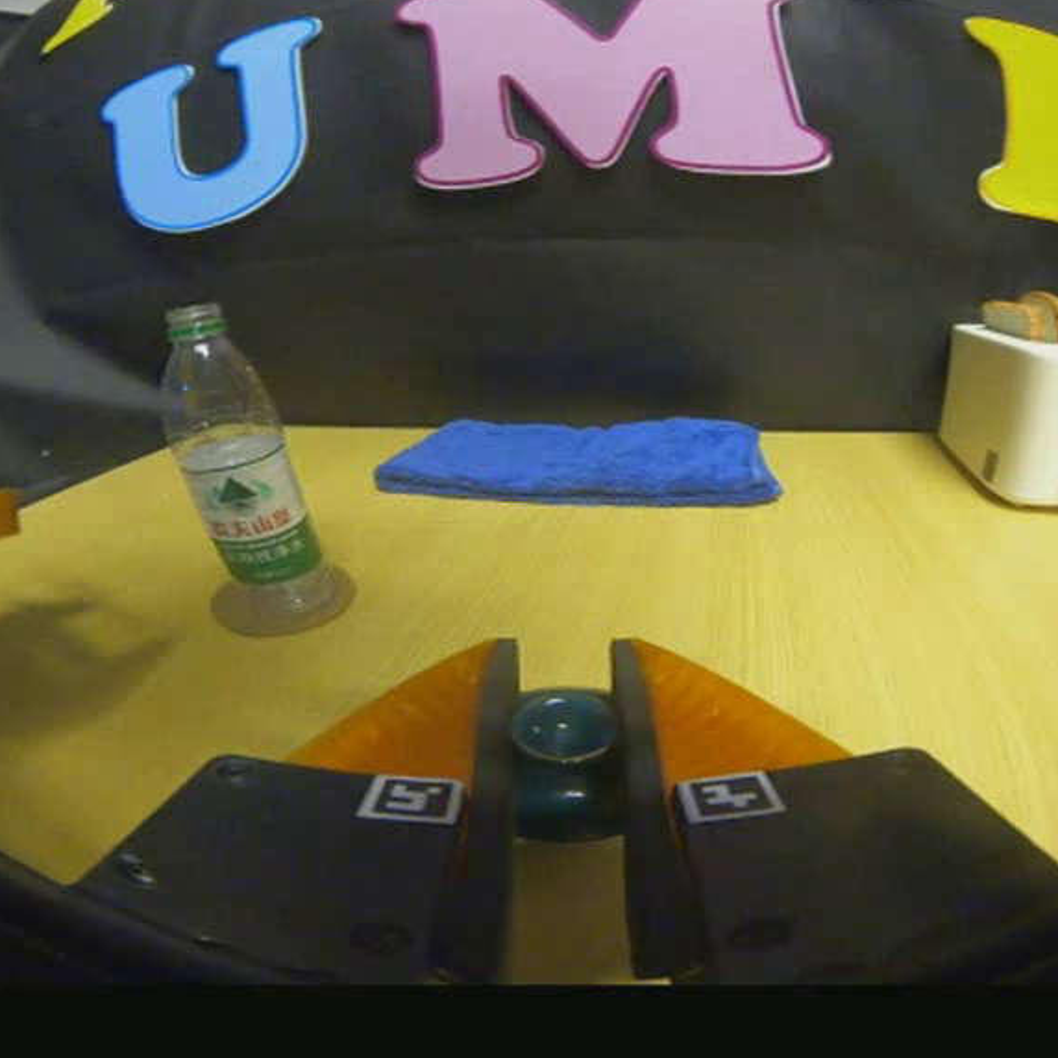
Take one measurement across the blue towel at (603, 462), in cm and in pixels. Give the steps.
Real size ≈ 32.6 cm
Endpoints: (381, 464), (762, 461)
Size in pixels = √((762 - 381)² + (464 - 461)²) = 381 px
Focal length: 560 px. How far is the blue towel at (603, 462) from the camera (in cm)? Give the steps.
Distance = focal length · real size / size in pixels = 560 · 32.6 / 381 = 47.9 cm
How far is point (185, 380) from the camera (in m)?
0.229
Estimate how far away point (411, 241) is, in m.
0.485
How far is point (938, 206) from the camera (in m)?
0.371
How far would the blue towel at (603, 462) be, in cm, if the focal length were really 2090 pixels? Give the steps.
Distance = focal length · real size / size in pixels = 2090 · 32.6 / 381 = 178.8 cm
